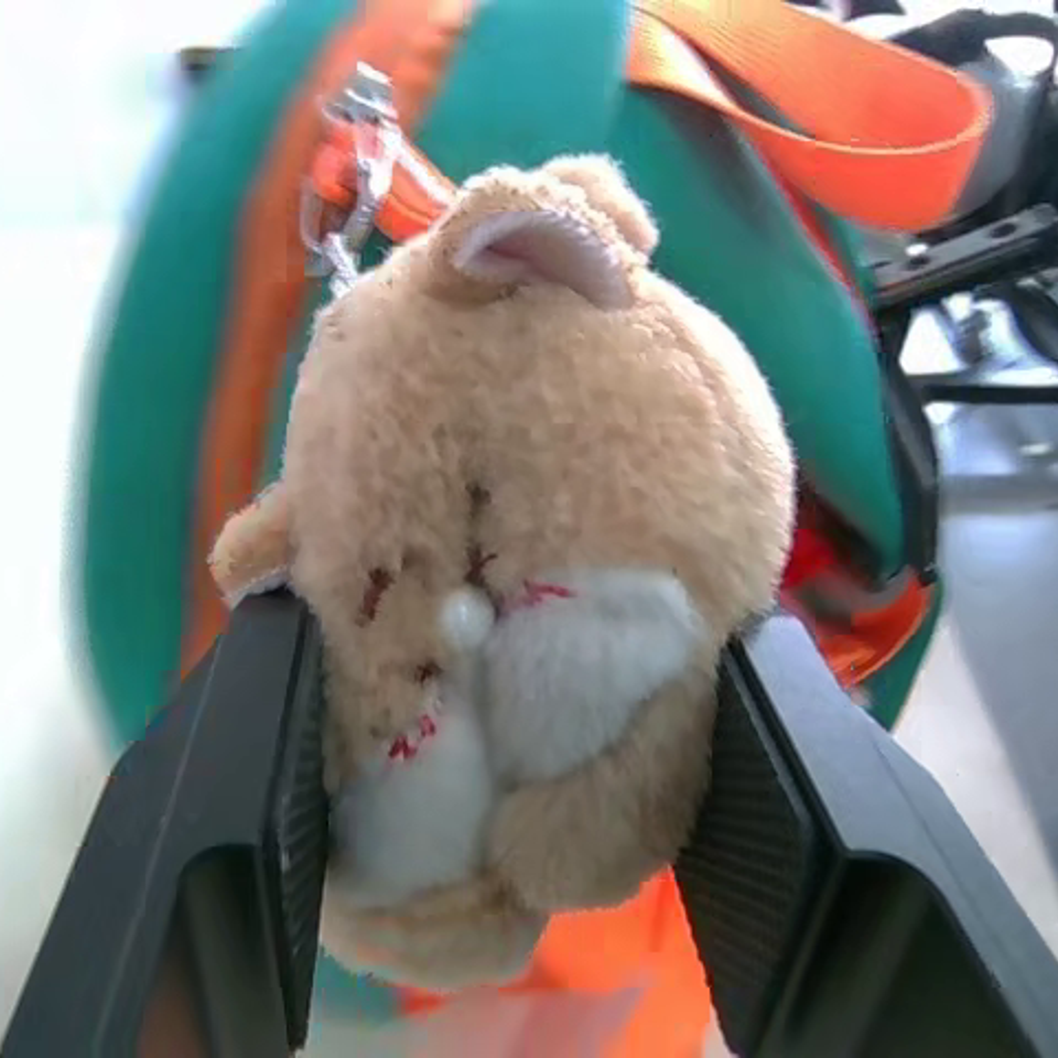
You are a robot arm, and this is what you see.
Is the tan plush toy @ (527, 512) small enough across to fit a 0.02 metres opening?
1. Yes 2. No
2. No
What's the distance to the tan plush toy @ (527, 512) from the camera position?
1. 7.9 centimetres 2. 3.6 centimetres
1. 7.9 centimetres
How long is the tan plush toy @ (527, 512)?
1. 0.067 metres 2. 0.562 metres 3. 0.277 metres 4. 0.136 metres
1. 0.067 metres
